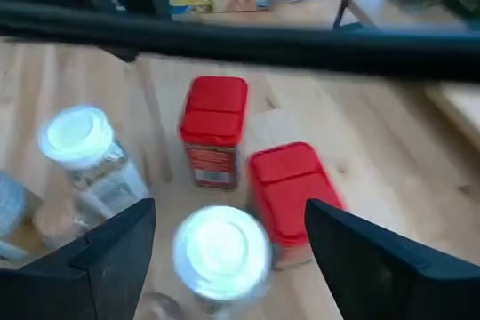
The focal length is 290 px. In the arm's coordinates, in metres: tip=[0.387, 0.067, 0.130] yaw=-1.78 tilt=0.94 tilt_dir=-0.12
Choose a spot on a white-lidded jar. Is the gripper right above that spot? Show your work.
White-lidded jar: pixel (220, 244)
Where the gripper would land: (235, 239)
Error right in the image ≈ -0.007 m
Error up in the image ≈ -0.002 m
Image right, in the arm's axes = (cos(yaw), sin(yaw)) = (cos(-1.78), sin(-1.78)) = (-0.208, -0.978)
Image up, in the arm's axes = (-sin(yaw), cos(yaw)) = (0.978, -0.208)
Move = error right × image right + error up × image up = -0.007 × (-0.208, -0.978) + (-0.002) × (0.978, -0.208) = (0.000, 0.007) m
New position = tip + move = (0.387, 0.067) + (0.000, 0.007) = (0.387, 0.074) m
Length of the move = √(0.000² + 0.007²) = 0.007 m
Lined up (within 0.02 m)? 0.007 < 0.02, so yes
